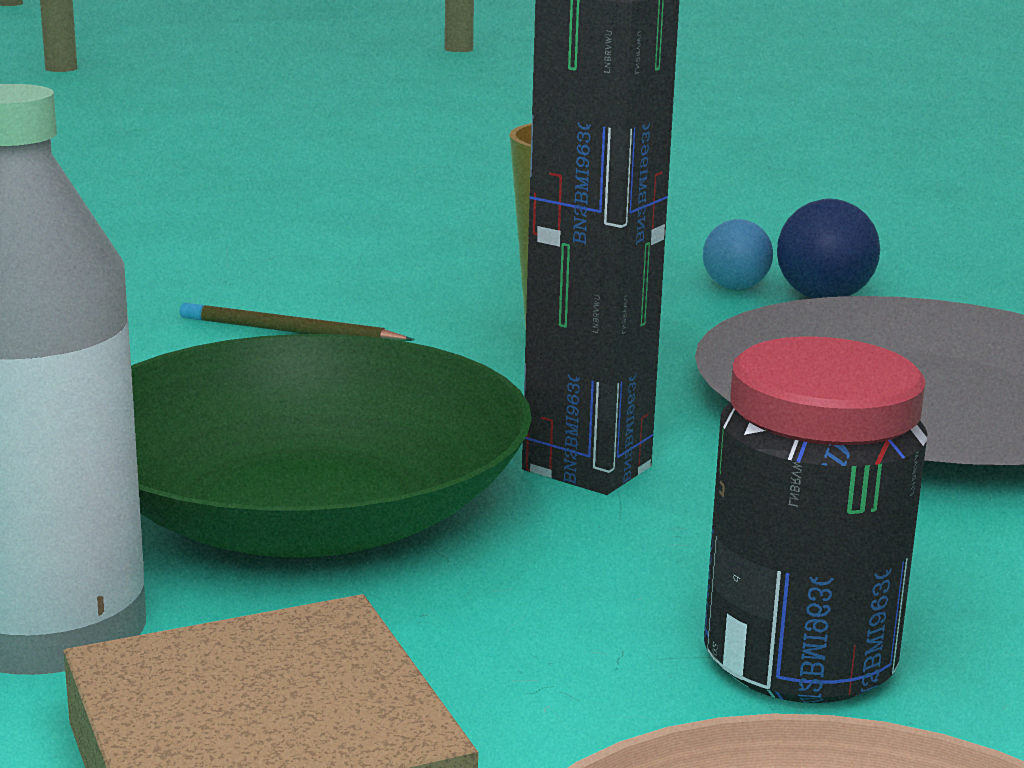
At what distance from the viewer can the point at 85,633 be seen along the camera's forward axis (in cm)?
55.9

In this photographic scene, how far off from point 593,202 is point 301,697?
24.9 cm

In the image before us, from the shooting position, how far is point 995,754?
449mm

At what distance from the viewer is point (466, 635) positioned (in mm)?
588

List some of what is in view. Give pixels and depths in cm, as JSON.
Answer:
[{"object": "ball", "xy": [828, 249], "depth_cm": 91.0}]

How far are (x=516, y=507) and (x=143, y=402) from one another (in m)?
0.16

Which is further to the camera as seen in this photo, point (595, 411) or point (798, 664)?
point (595, 411)

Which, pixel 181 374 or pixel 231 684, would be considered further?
pixel 181 374

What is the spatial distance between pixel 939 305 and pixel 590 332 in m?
0.29

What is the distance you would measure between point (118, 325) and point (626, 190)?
21.2cm

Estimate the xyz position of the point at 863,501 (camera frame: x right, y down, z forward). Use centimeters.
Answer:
(10.9, 3.6, 52.1)

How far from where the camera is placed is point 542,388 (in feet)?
2.30

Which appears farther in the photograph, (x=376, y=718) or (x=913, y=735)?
(x=376, y=718)

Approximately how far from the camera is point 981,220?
3.639 ft

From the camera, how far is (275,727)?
48.2 cm

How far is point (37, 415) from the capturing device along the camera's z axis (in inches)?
20.68

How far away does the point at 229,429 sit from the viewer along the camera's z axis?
721 mm

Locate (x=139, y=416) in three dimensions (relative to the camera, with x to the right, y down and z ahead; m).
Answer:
(-0.154, 0.013, 0.696)
